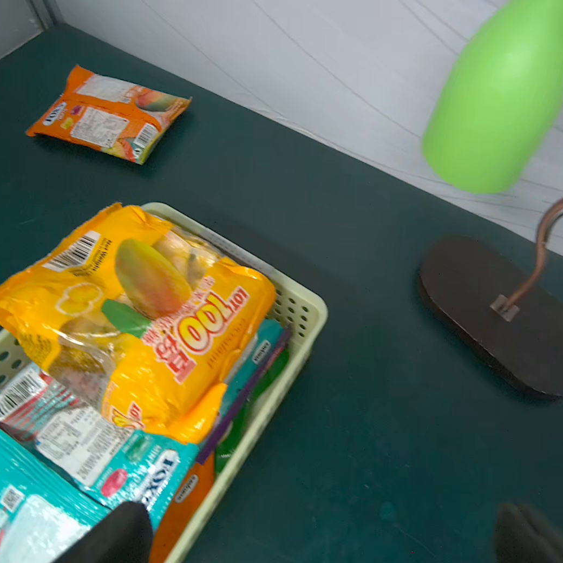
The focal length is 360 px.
Not the length, the width: how wide is the yellow candy bag at 137,314? No need to be exact. -> 174 millimeters
